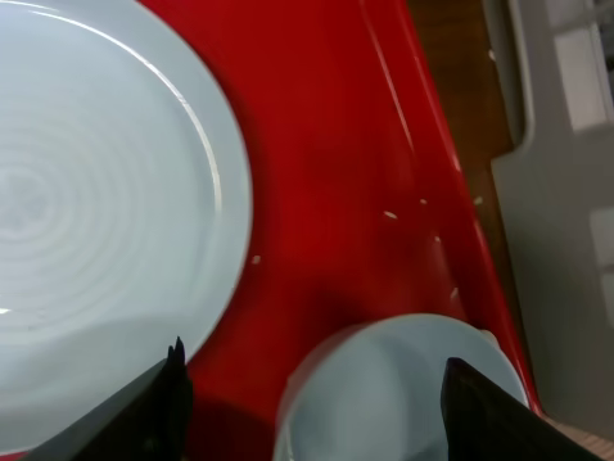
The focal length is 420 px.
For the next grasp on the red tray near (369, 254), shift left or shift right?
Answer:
right
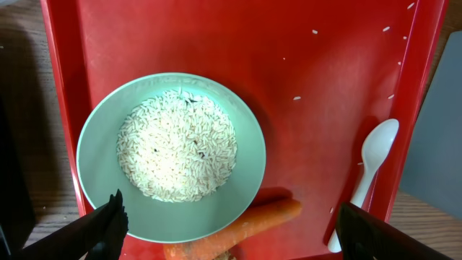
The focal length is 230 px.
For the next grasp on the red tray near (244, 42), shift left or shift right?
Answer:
right
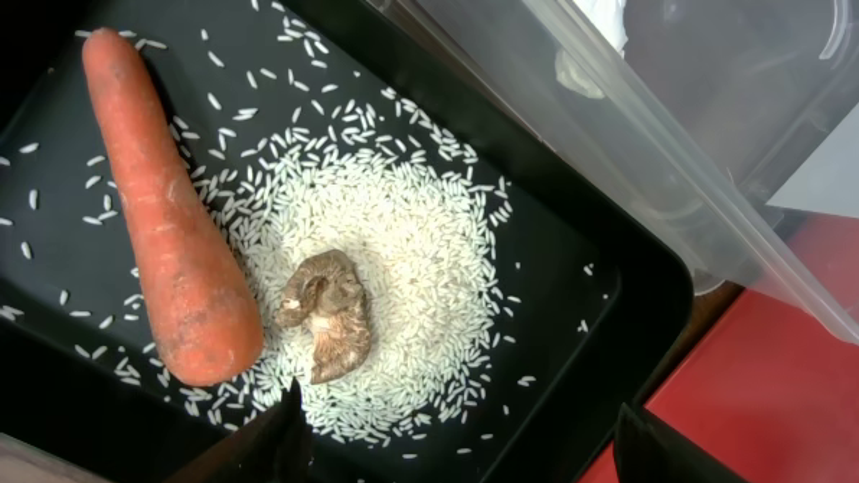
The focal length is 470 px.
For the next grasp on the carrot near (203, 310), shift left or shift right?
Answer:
left
